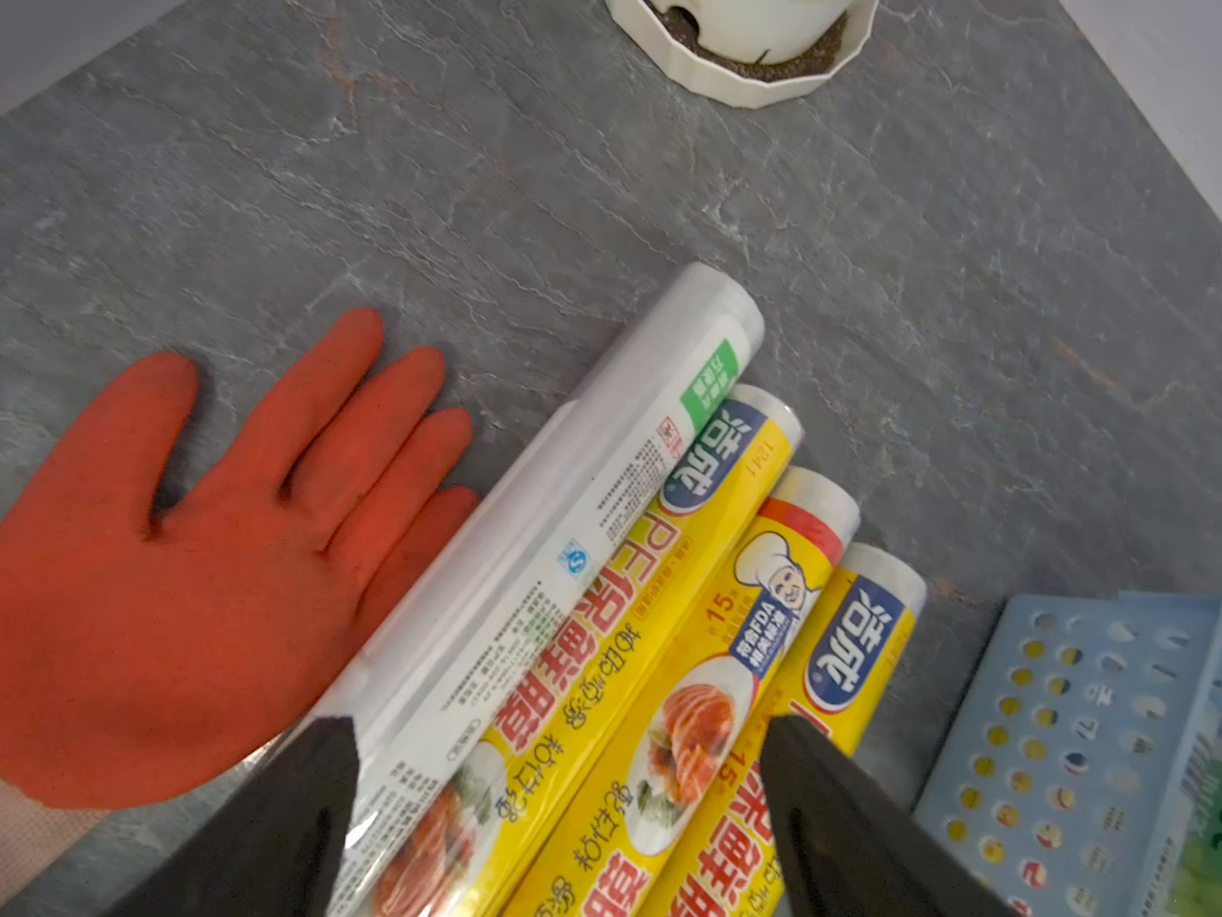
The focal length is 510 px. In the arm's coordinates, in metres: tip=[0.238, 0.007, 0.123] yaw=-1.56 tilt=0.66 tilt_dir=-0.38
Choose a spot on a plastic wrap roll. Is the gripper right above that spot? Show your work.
Plastic wrap roll: pixel (454, 647)
Going straight down, the gripper lands at: (484, 651)
Error right in the picture ≈ -0.009 m
Error up in the picture ≈ 0.001 m
Picture right, in the arm's axes = (cos(yaw), sin(yaw)) = (cos(-1.56), sin(-1.56)) = (0.011, -1.000)
Picture up, in the arm's axes = (-sin(yaw), cos(yaw)) = (1.000, 0.011)
Move = error right * picture right + error up * picture up = -0.009 * (0.011, -1.000) + 0.001 * (1.000, 0.011) = (0.001, 0.009) m
Target = tip + move = (0.238, 0.007) + (0.001, 0.009) = (0.239, 0.016) m
Distance to move = sqrt(0.001^2 + 0.009^2) = 0.009 m
Lined up (within 0.02 m)? 0.009 < 0.02, so yes
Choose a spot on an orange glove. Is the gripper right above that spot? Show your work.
Orange glove: pixel (149, 641)
Going straight down, the gripper lands at: (484, 651)
Error right in the picture ≈ -0.106 m
Error up in the picture ≈ 0.001 m
Picture right, in the arm's axes = (cos(yaw), sin(yaw)) = (cos(-1.56), sin(-1.56)) = (0.011, -1.000)
Picture up, in the arm's axes = (-sin(yaw), cos(yaw)) = (1.000, 0.011)
Move = error right * picture right + error up * picture up = -0.106 * (0.011, -1.000) + 0.001 * (1.000, 0.011) = (0.000, 0.106) m
Target = tip + move = (0.238, 0.007) + (0.000, 0.106) = (0.238, 0.113) m
Distance to move = sqrt(0.000^2 + 0.106^2) = 0.106 m
Lined up (within 0.02 m)? 0.106 >= 0.02, so no
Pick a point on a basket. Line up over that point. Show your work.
Basket: pixel (1050, 800)
Going straight down, the gripper lands at: (484, 651)
Error right in the picture ≈ 0.230 m
Error up in the picture ≈ -0.067 m
Picture right, in the arm's axes = (cos(yaw), sin(yaw)) = (cos(-1.56), sin(-1.56)) = (0.011, -1.000)
Picture up, in the arm's axes = (-sin(yaw), cos(yaw)) = (1.000, 0.011)
Move = error right * picture right + error up * picture up = 0.230 * (0.011, -1.000) + (-0.067) * (1.000, 0.011) = (-0.064, -0.231) m
Target = tip + move = (0.238, 0.007) + (-0.064, -0.231) = (0.174, -0.224) m
Distance to move = sqrt((-0.064)^2 + (-0.231)^2) = 0.240 m
Lined up before the move (within 0.02 m)? 0.240 >= 0.02, so no
